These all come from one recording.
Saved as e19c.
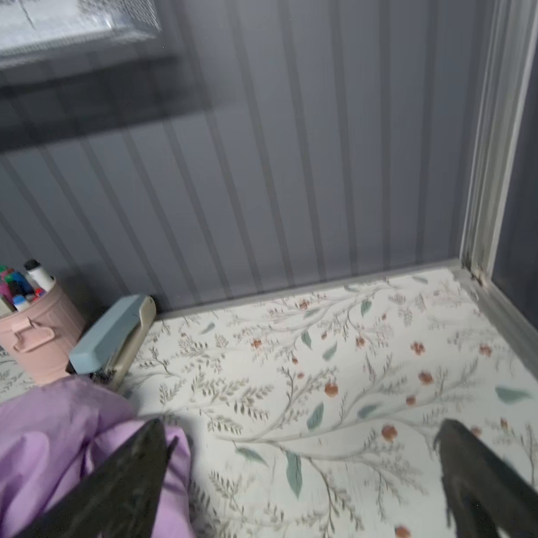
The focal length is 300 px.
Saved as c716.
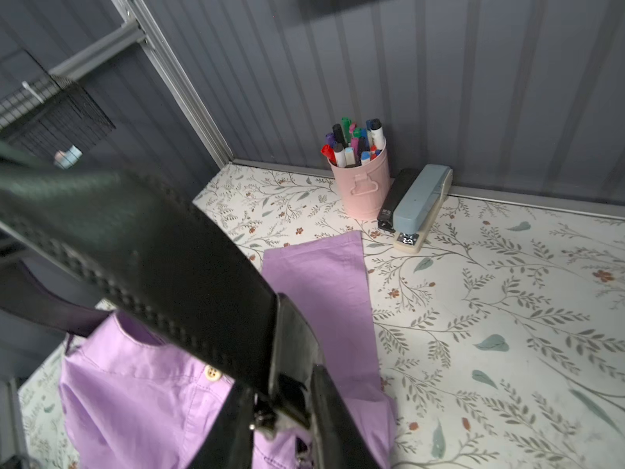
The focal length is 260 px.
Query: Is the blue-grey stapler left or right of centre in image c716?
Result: right
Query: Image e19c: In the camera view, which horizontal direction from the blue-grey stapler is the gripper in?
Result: right
